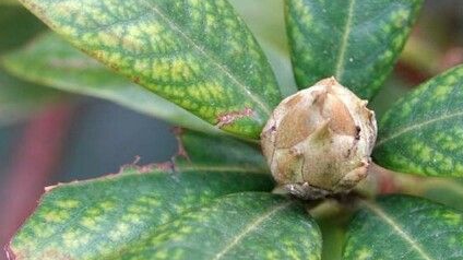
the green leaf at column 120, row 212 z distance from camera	27.3 cm
